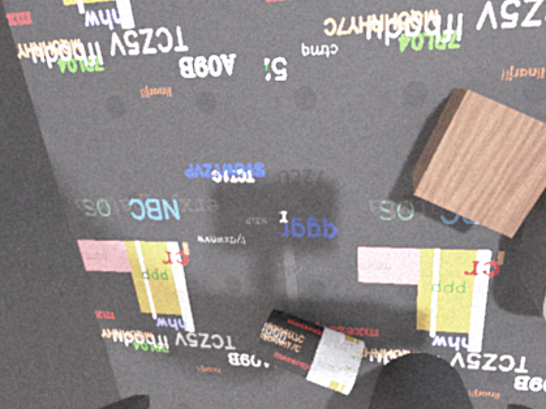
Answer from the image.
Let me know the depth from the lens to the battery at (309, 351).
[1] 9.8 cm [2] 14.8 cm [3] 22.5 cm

3

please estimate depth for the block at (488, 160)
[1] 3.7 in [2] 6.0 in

2

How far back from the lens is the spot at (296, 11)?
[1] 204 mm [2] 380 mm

1

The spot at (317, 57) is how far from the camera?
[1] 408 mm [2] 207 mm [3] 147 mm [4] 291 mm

2

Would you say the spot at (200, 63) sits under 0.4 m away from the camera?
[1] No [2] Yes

2

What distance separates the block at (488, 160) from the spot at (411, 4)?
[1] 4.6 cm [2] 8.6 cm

2

